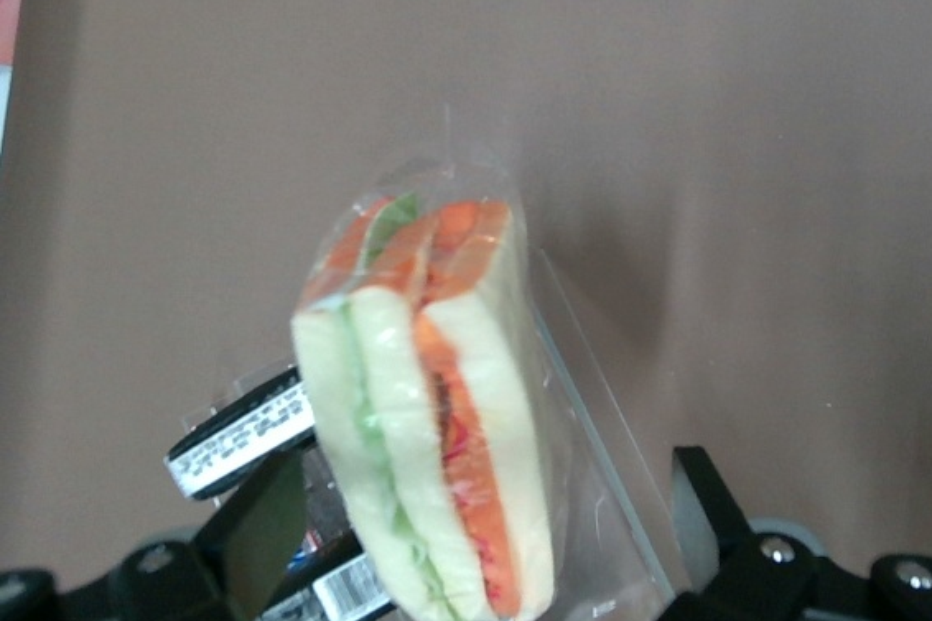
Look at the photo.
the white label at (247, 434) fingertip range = 0.140 meters.
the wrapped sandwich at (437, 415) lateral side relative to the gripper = Left.
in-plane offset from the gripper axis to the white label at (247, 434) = Left by 0.103 meters / down by 0.036 meters.
